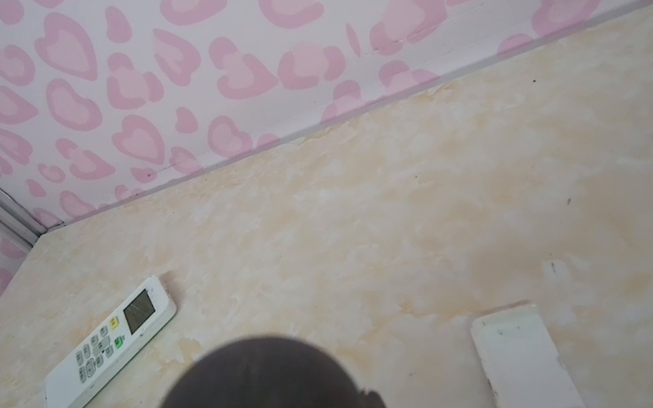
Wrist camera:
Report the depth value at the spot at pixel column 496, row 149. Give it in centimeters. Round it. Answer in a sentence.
The spot at pixel column 496, row 149 appears at a camera distance of 32 centimeters.
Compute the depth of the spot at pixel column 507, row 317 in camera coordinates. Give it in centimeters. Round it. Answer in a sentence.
The spot at pixel column 507, row 317 is at a depth of 24 centimeters.
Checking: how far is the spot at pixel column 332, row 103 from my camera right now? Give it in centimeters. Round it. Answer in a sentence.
Looking through the camera, the spot at pixel column 332, row 103 is about 47 centimeters away.
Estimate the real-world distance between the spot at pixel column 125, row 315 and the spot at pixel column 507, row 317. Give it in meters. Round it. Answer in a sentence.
The actual distance between the spot at pixel column 125, row 315 and the spot at pixel column 507, row 317 is close to 0.31 meters.
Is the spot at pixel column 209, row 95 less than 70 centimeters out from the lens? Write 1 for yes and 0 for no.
1
